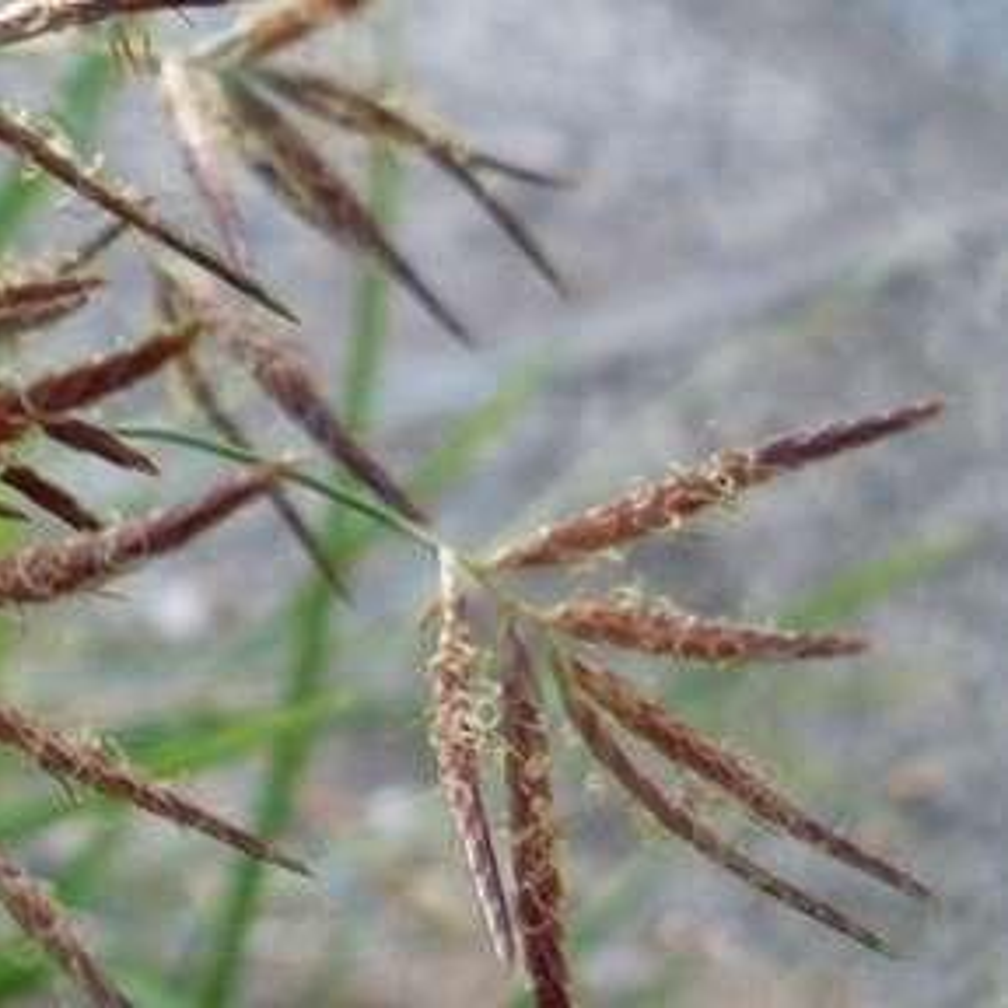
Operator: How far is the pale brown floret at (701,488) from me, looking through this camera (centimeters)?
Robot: 30.7 centimeters.
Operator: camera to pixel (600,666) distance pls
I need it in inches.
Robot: 11.9 inches.
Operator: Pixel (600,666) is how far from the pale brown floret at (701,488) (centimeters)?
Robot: 1.1 centimeters.
